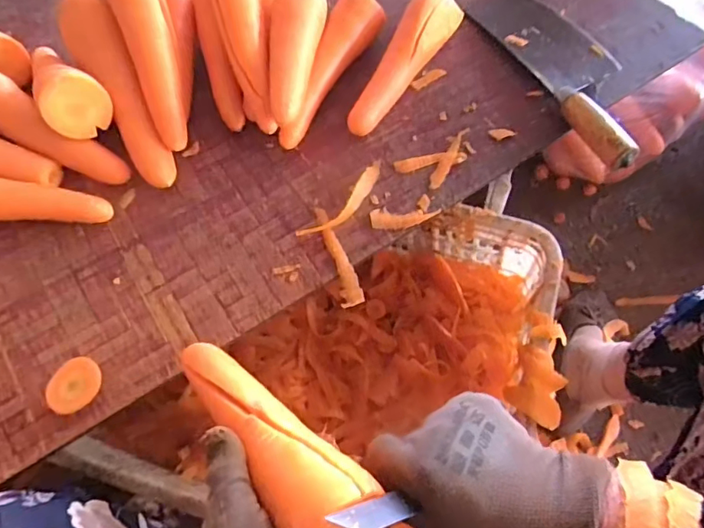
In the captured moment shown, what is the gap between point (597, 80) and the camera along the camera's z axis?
516 mm

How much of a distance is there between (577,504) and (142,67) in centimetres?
51.0

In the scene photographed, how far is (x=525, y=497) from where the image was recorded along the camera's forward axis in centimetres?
28.9

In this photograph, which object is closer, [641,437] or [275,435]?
[275,435]

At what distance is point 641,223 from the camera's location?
84.5 cm

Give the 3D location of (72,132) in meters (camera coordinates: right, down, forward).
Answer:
(-0.253, -0.120, 0.500)

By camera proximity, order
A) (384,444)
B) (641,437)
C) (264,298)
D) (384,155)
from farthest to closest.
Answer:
(641,437) > (384,155) > (264,298) > (384,444)

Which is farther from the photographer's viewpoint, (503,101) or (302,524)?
(503,101)

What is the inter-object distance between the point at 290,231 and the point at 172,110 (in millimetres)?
163

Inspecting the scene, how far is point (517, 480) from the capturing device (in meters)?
0.29

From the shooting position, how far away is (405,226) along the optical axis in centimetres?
47.8

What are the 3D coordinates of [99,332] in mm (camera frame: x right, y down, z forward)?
(-213, 58, 467)

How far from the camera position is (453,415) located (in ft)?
1.05

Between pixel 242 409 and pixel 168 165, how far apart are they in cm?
26.0

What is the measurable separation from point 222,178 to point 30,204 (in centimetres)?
16.9

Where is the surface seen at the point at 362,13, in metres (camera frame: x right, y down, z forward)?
(0.012, -0.258, 0.535)

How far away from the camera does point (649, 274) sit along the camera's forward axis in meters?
0.82

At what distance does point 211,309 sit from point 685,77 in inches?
28.86

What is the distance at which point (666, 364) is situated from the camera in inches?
19.95

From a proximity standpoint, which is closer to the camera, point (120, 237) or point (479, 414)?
point (479, 414)

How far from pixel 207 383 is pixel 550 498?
0.24 m

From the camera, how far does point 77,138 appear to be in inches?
19.96

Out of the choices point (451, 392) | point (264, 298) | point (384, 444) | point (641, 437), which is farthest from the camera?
point (641, 437)
